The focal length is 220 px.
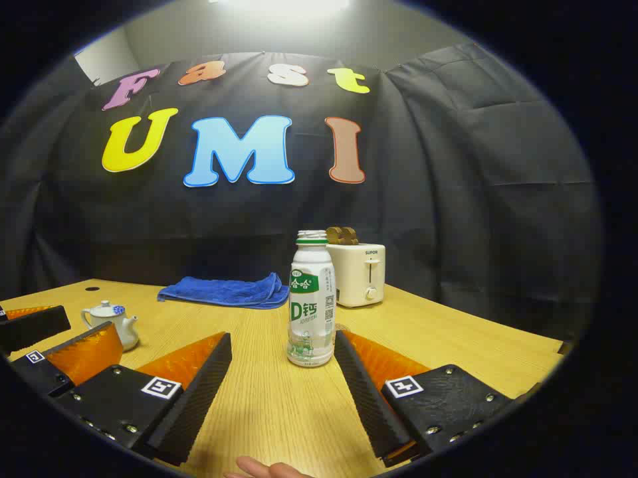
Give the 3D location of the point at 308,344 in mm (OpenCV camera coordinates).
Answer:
(-8, 153, 242)

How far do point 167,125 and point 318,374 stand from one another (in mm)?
936

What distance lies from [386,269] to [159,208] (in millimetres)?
827

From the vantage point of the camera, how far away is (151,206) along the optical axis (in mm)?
523

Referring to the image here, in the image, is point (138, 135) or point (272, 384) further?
point (138, 135)

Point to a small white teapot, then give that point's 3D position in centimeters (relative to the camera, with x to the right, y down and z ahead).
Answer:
[129, 334], at (-27.3, 16.5, 18.7)

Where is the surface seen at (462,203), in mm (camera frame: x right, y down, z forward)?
(525, -145, 632)

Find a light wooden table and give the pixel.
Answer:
(454,338)

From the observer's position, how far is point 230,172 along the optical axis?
0.59 m

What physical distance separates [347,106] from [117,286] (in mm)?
1187

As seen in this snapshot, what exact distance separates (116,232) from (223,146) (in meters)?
0.52

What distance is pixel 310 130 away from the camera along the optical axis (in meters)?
0.68

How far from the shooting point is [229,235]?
605 millimetres

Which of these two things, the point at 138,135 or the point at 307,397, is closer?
the point at 307,397

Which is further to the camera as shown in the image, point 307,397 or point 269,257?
point 269,257

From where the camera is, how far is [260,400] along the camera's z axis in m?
0.17

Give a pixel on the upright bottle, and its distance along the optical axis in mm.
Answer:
[312, 305], 237 mm

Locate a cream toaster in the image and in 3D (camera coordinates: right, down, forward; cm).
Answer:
[360,273], at (9.8, 9.1, 48.2)

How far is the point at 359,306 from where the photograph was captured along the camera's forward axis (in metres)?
0.50

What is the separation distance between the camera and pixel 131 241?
1.668ft

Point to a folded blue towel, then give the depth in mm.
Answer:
(225,292), 487 mm

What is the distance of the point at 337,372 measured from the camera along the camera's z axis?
0.23 m
